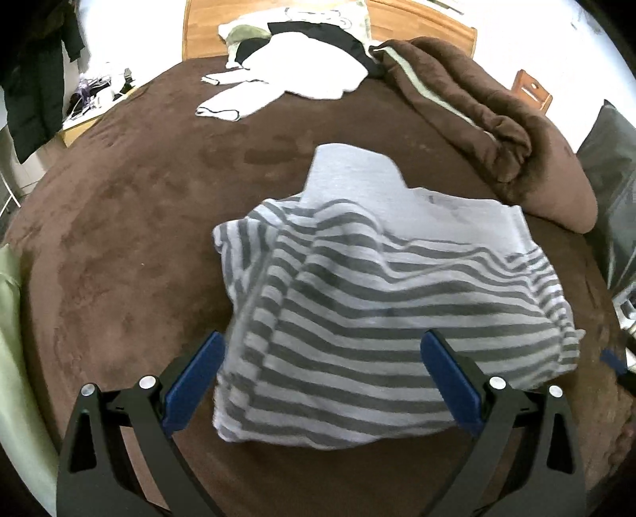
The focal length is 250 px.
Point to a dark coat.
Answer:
[36,91]

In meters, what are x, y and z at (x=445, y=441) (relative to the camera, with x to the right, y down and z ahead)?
(0.111, 0.156, 0.148)

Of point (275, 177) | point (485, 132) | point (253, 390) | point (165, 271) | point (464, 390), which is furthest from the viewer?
point (485, 132)

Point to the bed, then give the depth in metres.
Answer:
(131, 238), 0.217 metres

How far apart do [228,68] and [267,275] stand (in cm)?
85.1

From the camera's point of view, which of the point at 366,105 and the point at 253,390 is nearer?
the point at 253,390

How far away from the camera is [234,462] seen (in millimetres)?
126

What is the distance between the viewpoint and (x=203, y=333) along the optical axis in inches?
7.19

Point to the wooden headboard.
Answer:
(206, 32)

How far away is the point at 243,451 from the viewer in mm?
133

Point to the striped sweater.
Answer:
[377,310]

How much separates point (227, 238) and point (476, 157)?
504 mm

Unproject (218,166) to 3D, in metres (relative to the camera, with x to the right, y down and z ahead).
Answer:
(-0.139, -0.133, 0.304)

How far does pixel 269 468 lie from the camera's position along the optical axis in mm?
129

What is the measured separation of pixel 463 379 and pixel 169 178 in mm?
365

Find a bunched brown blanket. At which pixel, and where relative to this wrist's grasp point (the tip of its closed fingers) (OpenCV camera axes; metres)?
(477, 115), offset (0.364, -0.370, 0.263)

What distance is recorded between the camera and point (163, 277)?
0.202 m

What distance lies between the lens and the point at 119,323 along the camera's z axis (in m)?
0.167

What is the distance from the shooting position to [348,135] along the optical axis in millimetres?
405

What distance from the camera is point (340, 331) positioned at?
0.159 meters

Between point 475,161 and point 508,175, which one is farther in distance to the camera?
point 475,161

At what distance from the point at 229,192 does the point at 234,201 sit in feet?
0.064
